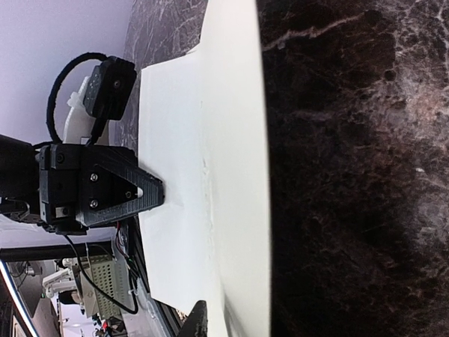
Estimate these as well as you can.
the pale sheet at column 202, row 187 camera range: 14.5 cm.
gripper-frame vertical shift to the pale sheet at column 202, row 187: 2.1 cm up.
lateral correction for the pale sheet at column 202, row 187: 1.8 cm left.
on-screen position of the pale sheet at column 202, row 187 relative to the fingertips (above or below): Above.
